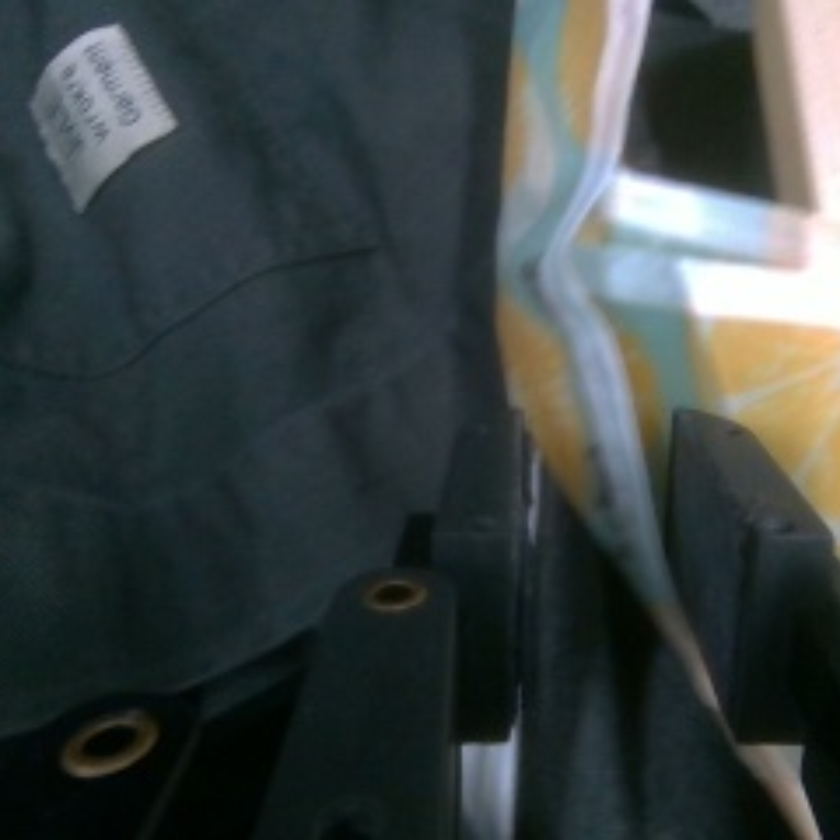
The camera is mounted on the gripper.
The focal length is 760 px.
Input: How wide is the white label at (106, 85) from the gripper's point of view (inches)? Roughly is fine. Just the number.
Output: 1
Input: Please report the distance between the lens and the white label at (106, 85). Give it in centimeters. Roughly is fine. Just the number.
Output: 16
